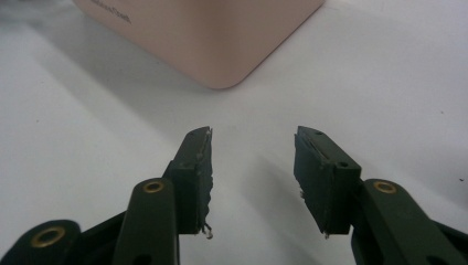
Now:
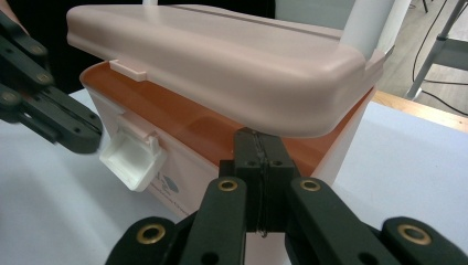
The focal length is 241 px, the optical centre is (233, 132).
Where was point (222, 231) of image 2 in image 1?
on the gripper
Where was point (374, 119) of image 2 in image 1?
out of view
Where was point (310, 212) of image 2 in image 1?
on the gripper
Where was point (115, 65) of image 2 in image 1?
out of view
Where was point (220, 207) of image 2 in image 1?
on the gripper
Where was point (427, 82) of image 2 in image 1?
out of view
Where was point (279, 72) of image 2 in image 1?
out of view
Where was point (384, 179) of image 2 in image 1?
out of view
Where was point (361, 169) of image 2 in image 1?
out of view
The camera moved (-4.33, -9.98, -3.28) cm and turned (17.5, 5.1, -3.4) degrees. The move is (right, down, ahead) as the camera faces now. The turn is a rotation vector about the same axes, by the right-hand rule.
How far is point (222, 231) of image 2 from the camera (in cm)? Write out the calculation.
Same point in image 1: it moves with the camera, so can't triangulate
Estimated depth ≈ 5.4 cm
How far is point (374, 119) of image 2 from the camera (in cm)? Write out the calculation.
Same point in image 1: out of view, so can't triangulate
Estimated depth ≈ 35.5 cm
